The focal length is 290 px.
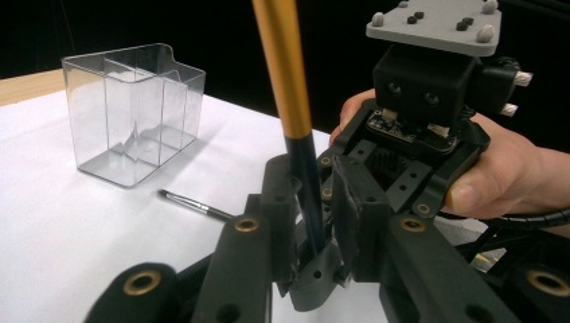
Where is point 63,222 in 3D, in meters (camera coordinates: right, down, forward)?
(-0.164, 0.045, 0.214)

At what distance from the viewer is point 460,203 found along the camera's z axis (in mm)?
140

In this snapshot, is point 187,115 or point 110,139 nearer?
point 110,139

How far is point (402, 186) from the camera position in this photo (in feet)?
0.47

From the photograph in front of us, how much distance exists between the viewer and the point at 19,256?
18.6 centimetres

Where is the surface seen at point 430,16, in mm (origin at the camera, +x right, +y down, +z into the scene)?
(64, -63, 127)

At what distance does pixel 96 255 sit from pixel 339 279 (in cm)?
17.4

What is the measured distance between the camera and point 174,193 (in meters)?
0.27

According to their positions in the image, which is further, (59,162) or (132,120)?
(59,162)

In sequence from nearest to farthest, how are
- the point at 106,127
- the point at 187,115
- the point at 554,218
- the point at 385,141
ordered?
the point at 385,141, the point at 554,218, the point at 106,127, the point at 187,115

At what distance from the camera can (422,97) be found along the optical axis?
0.447 ft

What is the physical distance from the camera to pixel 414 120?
0.15 metres

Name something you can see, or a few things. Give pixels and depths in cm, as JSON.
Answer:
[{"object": "thin dark brush", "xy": [195, 203], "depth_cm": 26.4}]

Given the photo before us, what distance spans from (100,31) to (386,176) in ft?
3.72

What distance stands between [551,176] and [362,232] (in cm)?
19.3

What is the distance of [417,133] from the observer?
15.2cm

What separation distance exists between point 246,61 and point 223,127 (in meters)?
0.46

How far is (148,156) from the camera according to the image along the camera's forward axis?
0.889 feet
